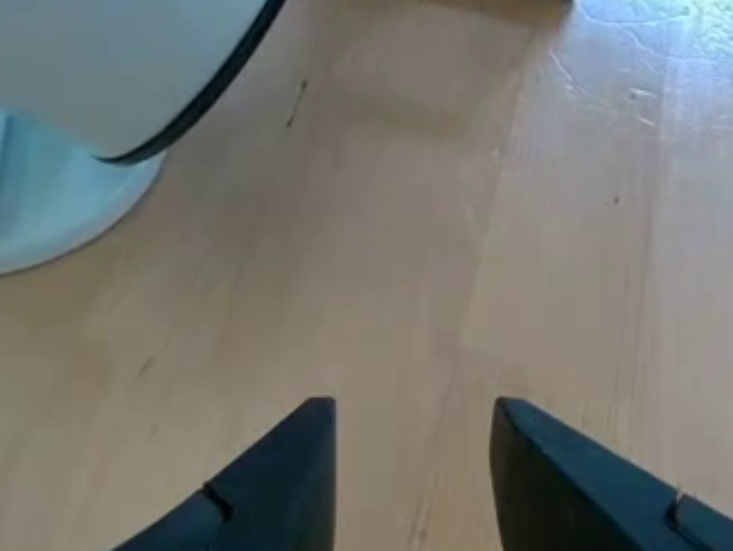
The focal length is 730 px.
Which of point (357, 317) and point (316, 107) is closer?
point (357, 317)

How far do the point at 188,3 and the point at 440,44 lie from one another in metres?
0.141

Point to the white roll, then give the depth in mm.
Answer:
(34,30), 128 mm

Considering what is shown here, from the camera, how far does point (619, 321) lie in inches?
8.00

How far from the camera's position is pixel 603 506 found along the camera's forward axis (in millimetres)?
70

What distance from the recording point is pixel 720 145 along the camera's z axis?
0.810 feet

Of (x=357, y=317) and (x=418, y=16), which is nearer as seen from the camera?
(x=357, y=317)

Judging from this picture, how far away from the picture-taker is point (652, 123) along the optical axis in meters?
0.248

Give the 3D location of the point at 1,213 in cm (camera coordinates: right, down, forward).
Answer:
(-9.6, -1.6, 18.6)

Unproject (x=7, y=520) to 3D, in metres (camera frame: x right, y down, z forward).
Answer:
(-0.078, 0.053, 0.153)

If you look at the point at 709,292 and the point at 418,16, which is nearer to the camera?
the point at 709,292

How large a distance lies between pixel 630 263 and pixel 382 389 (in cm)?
8.6

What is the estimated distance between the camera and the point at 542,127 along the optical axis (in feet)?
0.788

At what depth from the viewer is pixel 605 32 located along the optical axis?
271mm

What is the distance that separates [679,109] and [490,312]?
0.112 metres

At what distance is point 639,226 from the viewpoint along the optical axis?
0.223m

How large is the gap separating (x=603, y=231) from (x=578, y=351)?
43 mm

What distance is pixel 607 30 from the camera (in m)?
0.272
